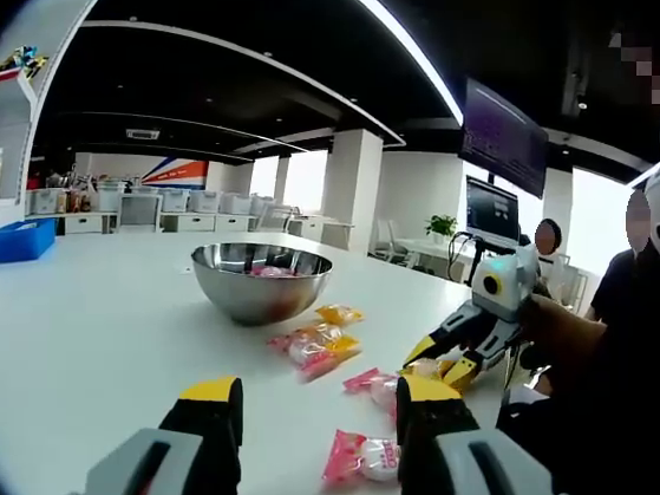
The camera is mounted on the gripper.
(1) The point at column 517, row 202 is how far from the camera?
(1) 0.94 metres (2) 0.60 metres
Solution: (1) 0.94 metres
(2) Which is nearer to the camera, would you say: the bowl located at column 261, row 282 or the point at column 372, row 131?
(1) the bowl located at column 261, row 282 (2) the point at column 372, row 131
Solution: (1) the bowl located at column 261, row 282
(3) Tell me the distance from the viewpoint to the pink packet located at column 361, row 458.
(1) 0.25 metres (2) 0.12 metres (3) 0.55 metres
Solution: (2) 0.12 metres
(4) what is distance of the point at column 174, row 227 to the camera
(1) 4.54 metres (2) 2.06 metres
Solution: (2) 2.06 metres
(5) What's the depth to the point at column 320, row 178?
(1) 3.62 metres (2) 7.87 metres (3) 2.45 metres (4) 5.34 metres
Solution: (4) 5.34 metres
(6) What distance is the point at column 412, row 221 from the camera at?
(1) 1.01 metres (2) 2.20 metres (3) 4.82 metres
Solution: (3) 4.82 metres
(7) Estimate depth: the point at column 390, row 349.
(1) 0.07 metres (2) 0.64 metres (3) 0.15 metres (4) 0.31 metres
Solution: (4) 0.31 metres
